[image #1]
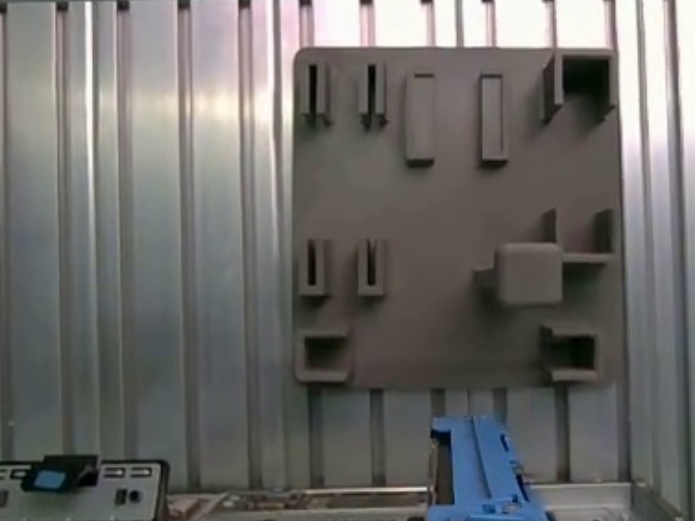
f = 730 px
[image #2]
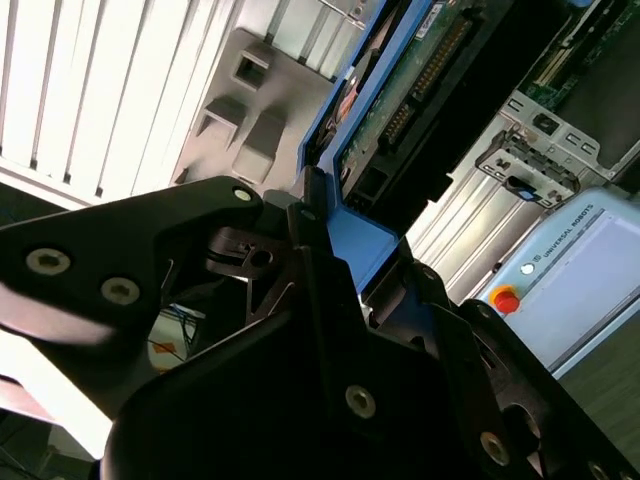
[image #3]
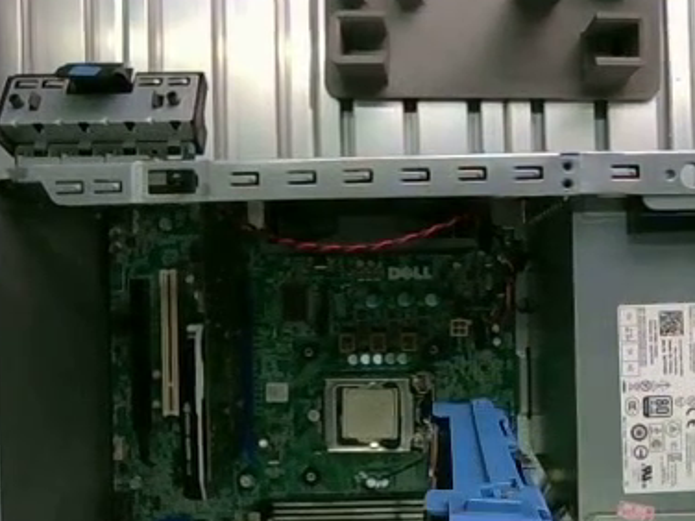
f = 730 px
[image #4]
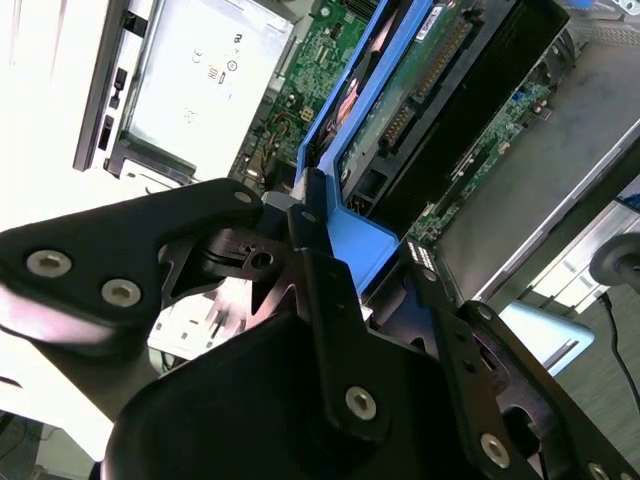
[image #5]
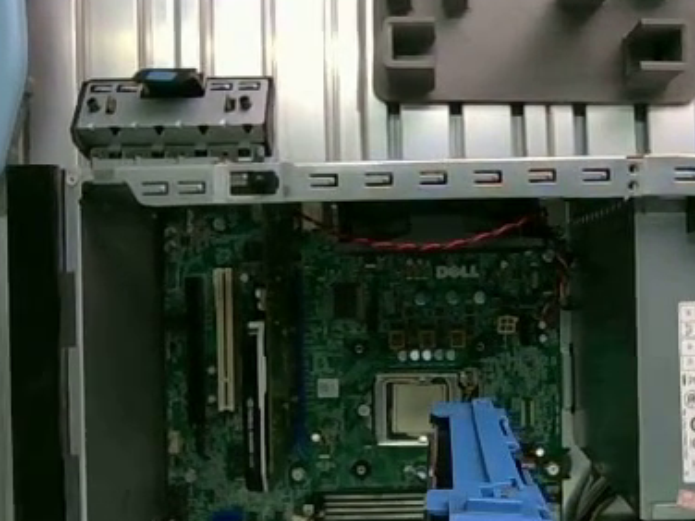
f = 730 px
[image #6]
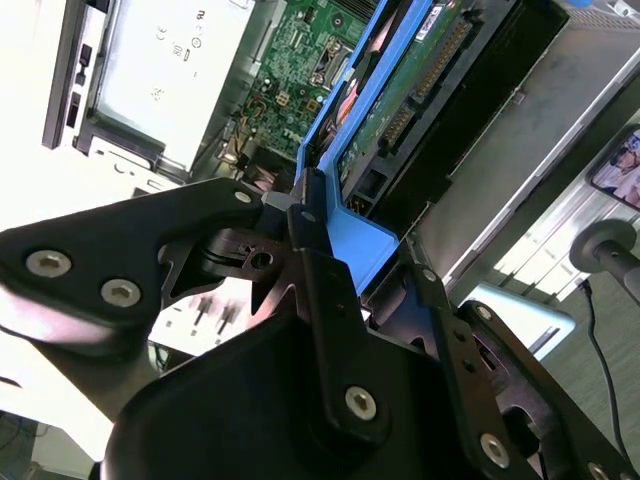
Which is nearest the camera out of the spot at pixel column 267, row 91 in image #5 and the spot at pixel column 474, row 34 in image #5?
The spot at pixel column 267, row 91 in image #5.
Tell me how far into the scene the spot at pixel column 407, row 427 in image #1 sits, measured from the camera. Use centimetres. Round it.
Roughly 47 cm.
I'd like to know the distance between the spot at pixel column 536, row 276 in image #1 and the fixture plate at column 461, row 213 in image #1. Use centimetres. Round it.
Roughly 15 cm.
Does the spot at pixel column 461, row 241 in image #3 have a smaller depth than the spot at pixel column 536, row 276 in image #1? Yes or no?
No.
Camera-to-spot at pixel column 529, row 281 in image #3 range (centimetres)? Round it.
Roughly 43 cm.
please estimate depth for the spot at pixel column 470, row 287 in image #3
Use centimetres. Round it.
Roughly 43 cm.
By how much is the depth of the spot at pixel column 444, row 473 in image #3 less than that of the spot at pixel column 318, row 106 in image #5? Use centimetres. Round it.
29 cm.
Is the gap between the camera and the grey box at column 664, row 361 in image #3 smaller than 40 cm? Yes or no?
Yes.
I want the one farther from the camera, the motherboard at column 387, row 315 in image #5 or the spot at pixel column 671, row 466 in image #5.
The motherboard at column 387, row 315 in image #5.
